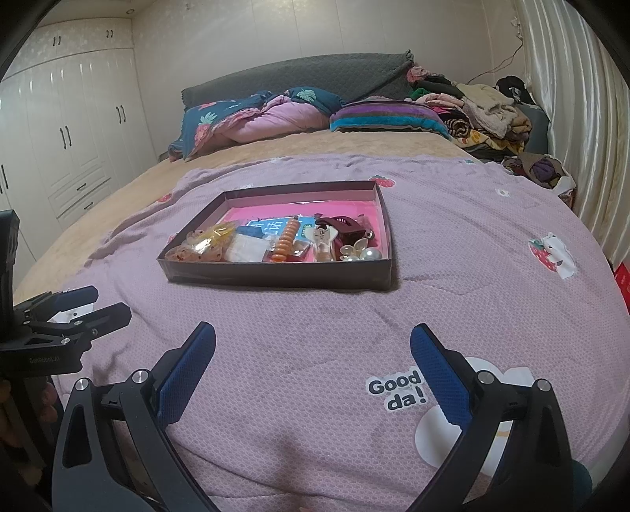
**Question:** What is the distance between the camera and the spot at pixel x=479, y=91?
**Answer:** 114.7 centimetres

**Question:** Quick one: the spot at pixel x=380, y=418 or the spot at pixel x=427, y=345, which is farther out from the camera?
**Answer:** the spot at pixel x=380, y=418

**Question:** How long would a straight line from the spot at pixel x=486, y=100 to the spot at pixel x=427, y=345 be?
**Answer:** 190.2 centimetres

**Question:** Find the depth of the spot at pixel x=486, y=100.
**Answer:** 107.8 centimetres

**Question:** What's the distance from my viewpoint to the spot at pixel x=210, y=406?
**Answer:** 16.2 centimetres

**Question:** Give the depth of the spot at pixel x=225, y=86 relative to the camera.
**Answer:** 170.2 centimetres

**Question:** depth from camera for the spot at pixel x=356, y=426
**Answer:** 14.5 centimetres

